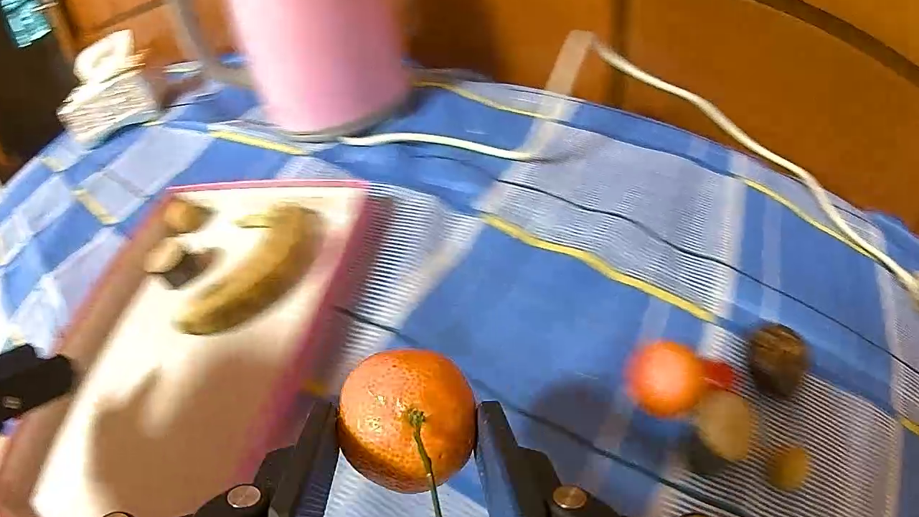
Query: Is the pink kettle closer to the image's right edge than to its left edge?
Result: no
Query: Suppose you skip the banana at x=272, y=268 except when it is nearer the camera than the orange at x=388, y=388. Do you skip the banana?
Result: yes
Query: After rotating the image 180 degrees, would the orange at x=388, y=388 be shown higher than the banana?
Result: yes
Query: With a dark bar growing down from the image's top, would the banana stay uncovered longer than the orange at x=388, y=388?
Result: no
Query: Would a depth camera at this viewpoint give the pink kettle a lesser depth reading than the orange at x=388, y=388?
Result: no
